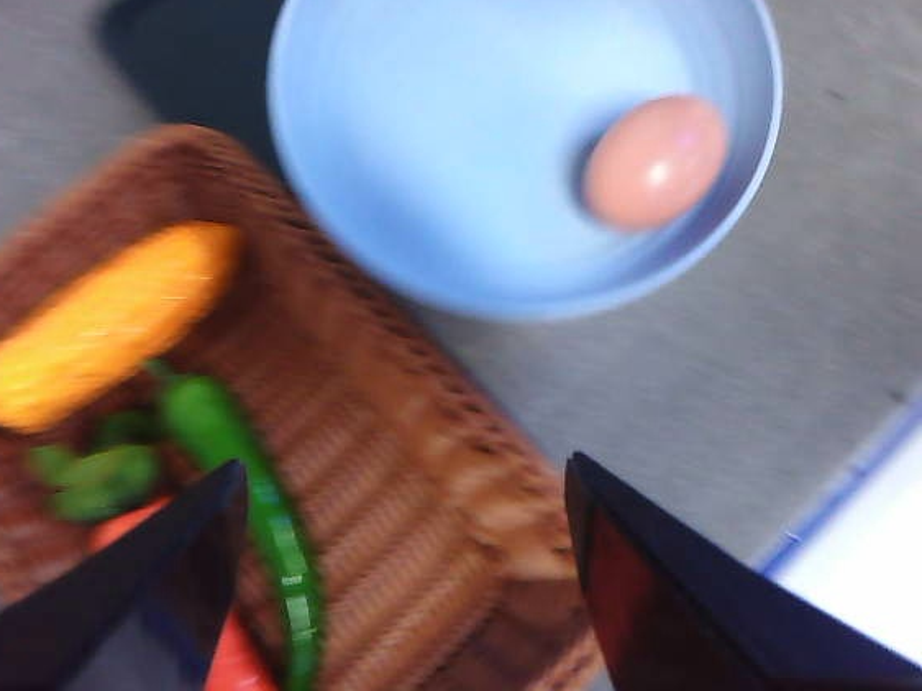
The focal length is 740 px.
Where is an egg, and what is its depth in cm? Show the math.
Location: (653, 164)
Edge pixels: (600, 219), (712, 106)
Size in the image = sqrt((712 - 600)**2 + (219 - 106)**2) = 159 px
True size ~ 5.8 cm
Depth = focal length * true size / size in the image = 740 * 5.8 / 159 = 27.0 cm
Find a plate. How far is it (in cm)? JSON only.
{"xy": [460, 46], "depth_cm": 31.1}
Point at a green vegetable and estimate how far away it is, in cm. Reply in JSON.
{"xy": [202, 416], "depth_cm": 33.2}
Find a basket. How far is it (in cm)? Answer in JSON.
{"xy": [432, 509], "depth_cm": 34.8}
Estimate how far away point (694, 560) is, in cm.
9.1
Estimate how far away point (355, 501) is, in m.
0.351
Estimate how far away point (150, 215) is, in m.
0.372
